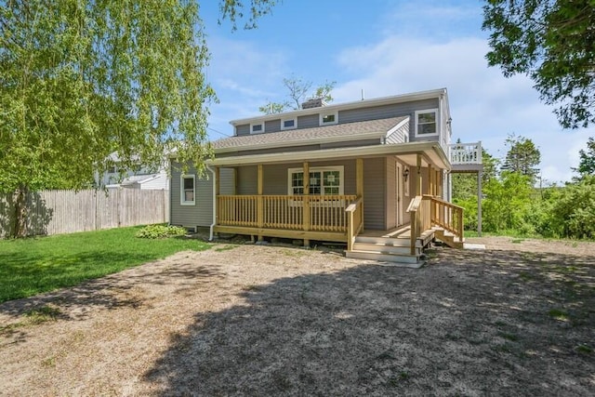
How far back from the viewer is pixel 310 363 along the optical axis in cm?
306

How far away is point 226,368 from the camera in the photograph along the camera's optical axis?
298 cm

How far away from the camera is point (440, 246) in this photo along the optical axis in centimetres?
986

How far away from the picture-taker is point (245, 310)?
4.50m

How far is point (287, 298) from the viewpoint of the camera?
16.4ft

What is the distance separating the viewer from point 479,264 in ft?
24.0

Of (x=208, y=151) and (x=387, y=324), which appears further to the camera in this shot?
(x=208, y=151)

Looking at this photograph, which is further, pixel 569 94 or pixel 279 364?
pixel 569 94

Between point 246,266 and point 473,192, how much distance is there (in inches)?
893

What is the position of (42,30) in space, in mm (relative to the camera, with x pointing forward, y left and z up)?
(3691, 2990, 1972)

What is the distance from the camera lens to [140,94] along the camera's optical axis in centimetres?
426

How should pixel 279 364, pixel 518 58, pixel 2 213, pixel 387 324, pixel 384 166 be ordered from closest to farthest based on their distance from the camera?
pixel 279 364 → pixel 387 324 → pixel 518 58 → pixel 384 166 → pixel 2 213

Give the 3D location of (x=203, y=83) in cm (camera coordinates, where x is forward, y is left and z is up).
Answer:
(506, 152, 185)

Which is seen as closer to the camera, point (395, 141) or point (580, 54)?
point (580, 54)

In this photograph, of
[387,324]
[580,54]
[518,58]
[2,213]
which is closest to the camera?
[387,324]

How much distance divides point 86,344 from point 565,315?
236 inches

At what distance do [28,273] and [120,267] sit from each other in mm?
1684

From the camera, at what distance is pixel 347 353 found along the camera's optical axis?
3234 mm

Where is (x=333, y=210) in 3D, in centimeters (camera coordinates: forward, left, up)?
(962, -109, -37)

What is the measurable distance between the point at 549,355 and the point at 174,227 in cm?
1219

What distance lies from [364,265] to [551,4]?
19.5ft

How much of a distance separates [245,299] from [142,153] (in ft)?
8.78

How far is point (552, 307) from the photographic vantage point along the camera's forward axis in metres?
4.55
